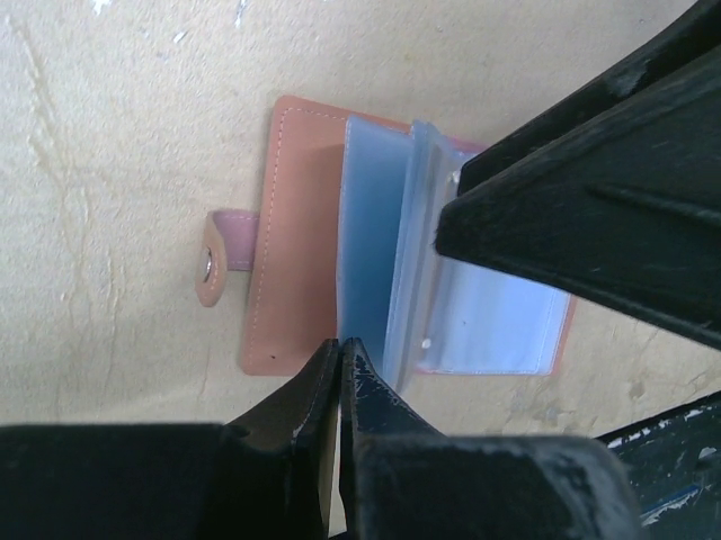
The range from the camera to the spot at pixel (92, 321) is 14.8 cm.
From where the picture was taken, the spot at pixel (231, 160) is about 15.2 cm away.
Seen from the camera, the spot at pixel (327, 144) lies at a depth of 16.3 cm.
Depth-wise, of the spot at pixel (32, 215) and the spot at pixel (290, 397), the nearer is the spot at pixel (290, 397).
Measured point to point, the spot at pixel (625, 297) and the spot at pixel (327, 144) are 11.3 cm apart.
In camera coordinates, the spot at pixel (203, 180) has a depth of 15.1 cm.
